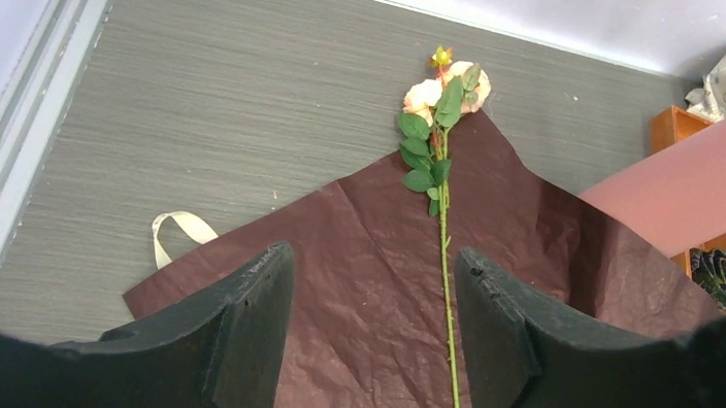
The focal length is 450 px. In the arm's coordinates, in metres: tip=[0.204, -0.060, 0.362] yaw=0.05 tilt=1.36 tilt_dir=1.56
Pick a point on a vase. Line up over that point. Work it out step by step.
Vase: pixel (715, 181)
Where the gripper would land: (278, 370)
Offset right in the picture ~ 0.362 m
Offset up in the picture ~ 0.151 m
Picture right, in the arm's axes = (cos(yaw), sin(yaw)) = (cos(0.05), sin(0.05)) = (0.999, 0.050)
Picture up, in the arm's axes = (-sin(yaw), cos(yaw)) = (-0.050, 0.999)
Move = offset right * picture right + offset up * picture up = 0.362 * (0.999, 0.050) + 0.151 * (-0.050, 0.999) = (0.354, 0.169) m
New position = tip + move = (0.204, -0.060) + (0.354, 0.169) = (0.558, 0.109) m
Distance to move = sqrt(0.354**2 + 0.169**2) = 0.392 m
Lined up before moving (within 0.02 m)? 0.392 >= 0.02, so no
